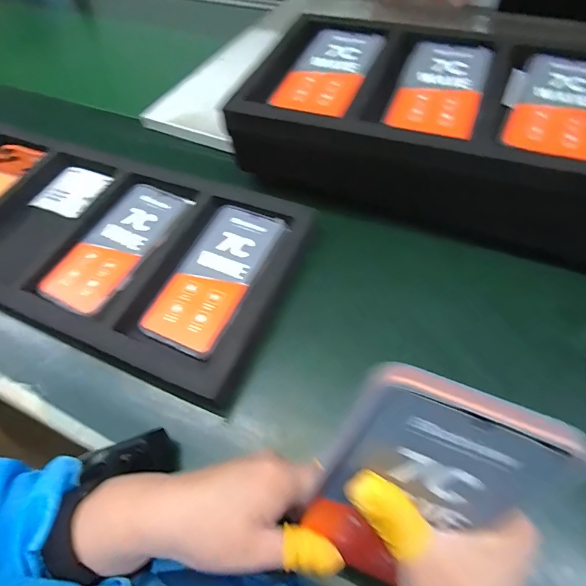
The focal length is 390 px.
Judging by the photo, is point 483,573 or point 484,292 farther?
point 484,292

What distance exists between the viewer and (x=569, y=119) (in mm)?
344

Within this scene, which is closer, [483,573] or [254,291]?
[483,573]

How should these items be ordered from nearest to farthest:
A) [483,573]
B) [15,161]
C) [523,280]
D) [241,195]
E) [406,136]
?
[483,573], [406,136], [523,280], [241,195], [15,161]

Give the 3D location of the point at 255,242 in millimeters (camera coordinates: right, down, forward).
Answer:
(-39, -52, 404)

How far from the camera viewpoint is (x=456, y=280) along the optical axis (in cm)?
40.2

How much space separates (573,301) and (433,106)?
0.224 meters

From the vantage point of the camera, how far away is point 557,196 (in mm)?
332

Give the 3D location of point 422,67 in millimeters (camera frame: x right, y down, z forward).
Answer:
(135, -235, 406)

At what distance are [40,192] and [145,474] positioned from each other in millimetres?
404

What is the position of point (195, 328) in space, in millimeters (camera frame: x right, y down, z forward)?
(-89, 33, 357)

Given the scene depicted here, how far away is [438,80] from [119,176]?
1.219ft

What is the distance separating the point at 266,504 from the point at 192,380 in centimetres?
13.3

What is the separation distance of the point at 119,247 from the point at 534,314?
0.424 m

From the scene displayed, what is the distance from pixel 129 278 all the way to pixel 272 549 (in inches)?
11.19

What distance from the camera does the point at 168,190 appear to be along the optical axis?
17.90 inches

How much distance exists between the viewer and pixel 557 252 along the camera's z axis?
377mm

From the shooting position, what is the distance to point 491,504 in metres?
0.164

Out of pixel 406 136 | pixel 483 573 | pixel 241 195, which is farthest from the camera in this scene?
pixel 241 195

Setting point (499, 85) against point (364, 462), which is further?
point (499, 85)

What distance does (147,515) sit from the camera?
0.224m

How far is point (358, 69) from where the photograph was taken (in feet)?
1.381

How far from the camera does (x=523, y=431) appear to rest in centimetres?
13.6
